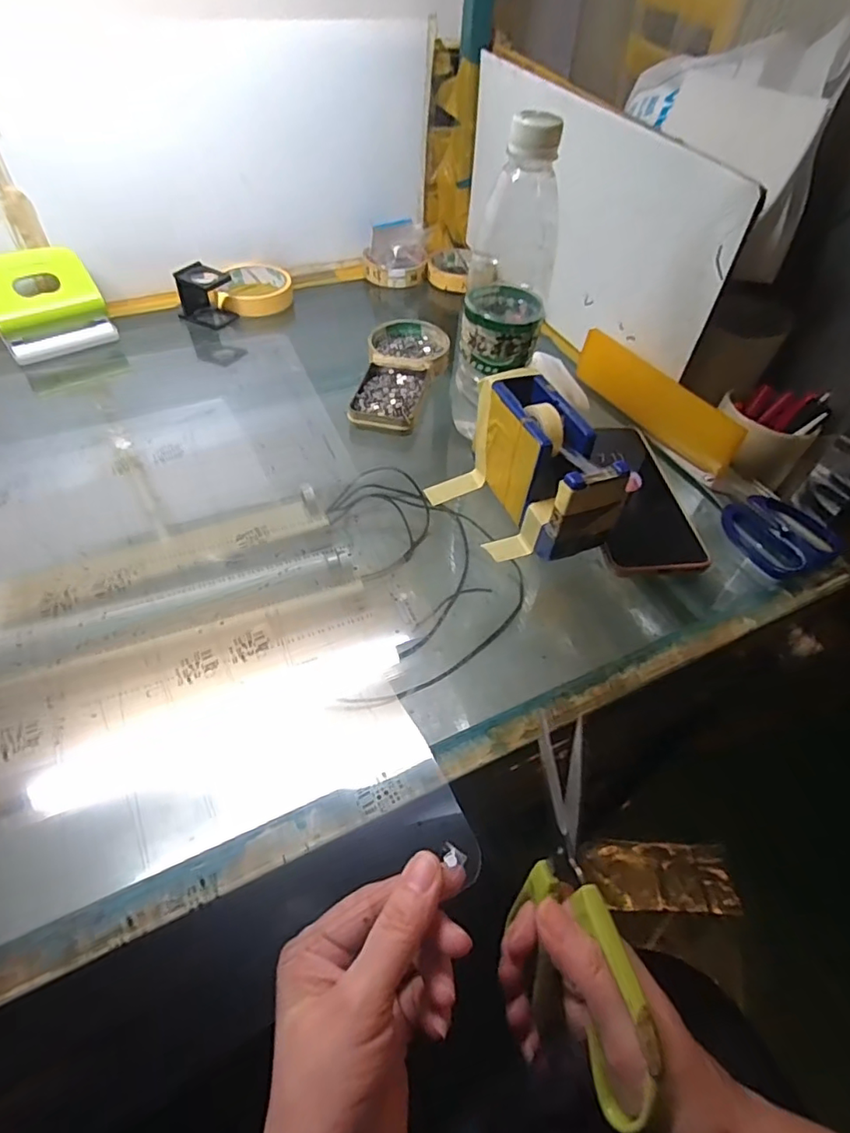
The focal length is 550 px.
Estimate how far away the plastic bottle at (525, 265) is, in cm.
41.8
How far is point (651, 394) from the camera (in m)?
0.498
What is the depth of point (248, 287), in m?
0.634
